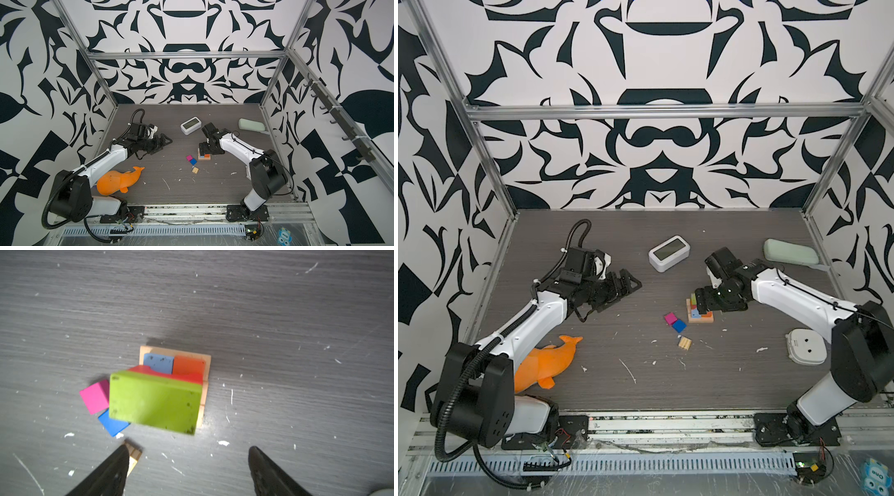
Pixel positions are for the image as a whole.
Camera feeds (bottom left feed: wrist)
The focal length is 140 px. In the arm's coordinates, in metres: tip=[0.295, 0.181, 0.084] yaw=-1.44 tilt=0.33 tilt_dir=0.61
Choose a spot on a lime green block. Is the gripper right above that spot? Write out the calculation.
Lime green block: at (153, 401)
Where the gripper would land: (197, 413)
Error right in the picture ≈ -0.022 m
Error up in the picture ≈ 0.034 m
Picture right, in the arm's axes = (cos(yaw), sin(yaw)) = (cos(-1.44), sin(-1.44)) = (0.130, -0.991)
Picture up, in the arm's axes = (-sin(yaw), cos(yaw)) = (0.991, 0.130)
Move = error right × picture right + error up × picture up = -0.022 × (0.130, -0.991) + 0.034 × (0.991, 0.130) = (0.031, 0.026) m
New position = tip + move = (0.295, 0.181) + (0.031, 0.026) = (0.326, 0.207) m
Length of the move = √(0.031² + 0.026²) = 0.040 m
Lined up (within 0.02 m)? 0.040 ≥ 0.02, so no
